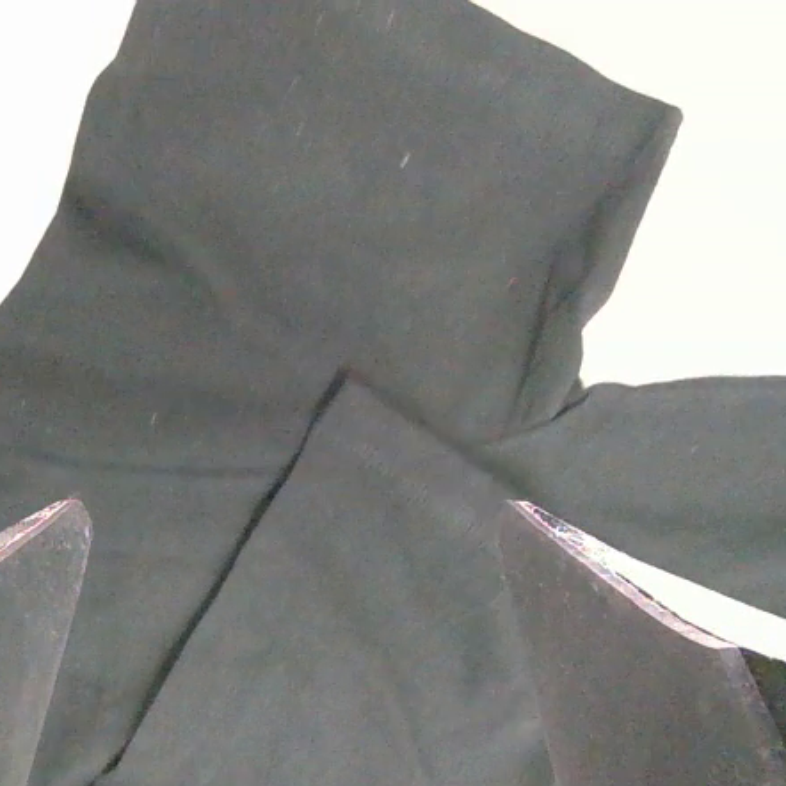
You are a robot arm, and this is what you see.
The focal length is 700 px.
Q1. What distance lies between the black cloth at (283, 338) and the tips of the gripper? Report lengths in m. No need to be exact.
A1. 0.10 meters.

